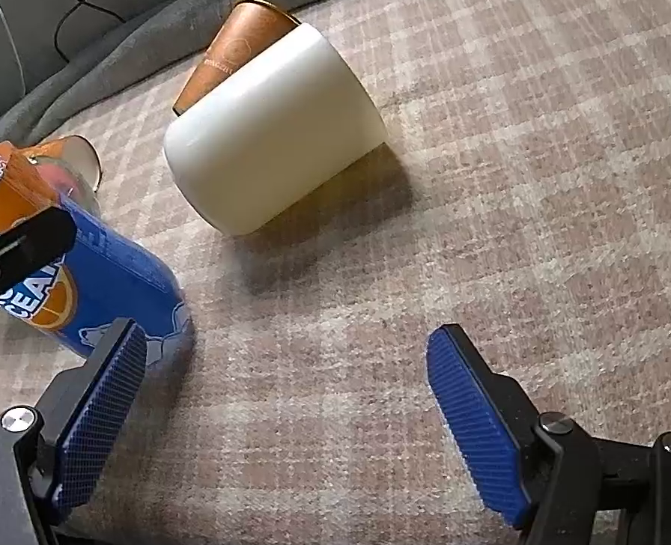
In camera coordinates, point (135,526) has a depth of 18.7 cm.
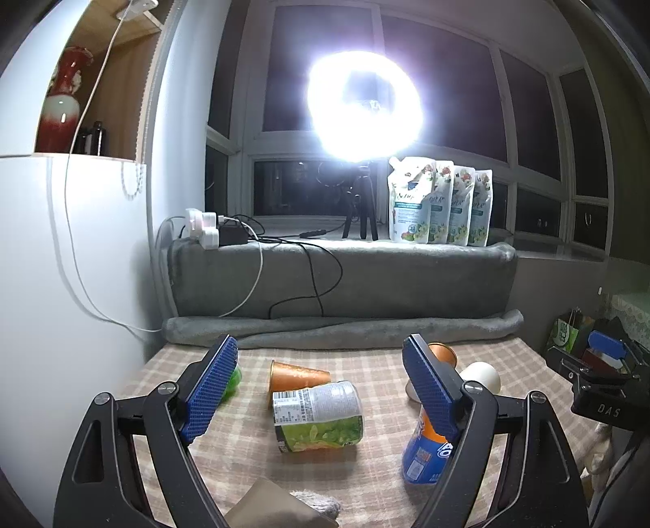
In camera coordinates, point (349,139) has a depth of 51.7 cm.
